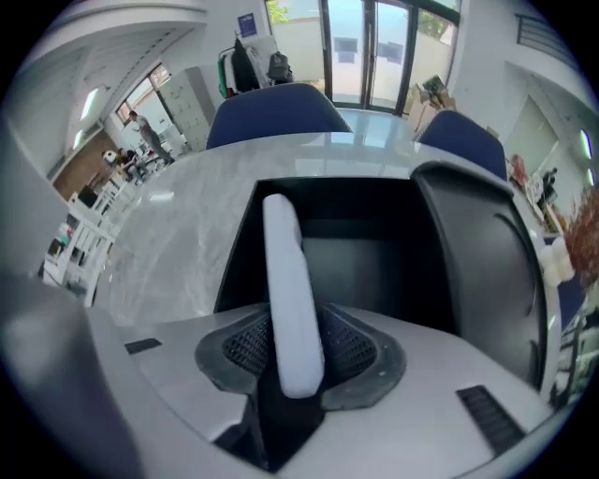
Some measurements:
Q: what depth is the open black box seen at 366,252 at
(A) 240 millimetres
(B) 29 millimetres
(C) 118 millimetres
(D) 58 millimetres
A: C
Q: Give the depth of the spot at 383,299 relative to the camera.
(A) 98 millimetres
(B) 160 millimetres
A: A
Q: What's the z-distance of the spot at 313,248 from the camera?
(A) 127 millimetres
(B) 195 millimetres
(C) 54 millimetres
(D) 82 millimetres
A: A
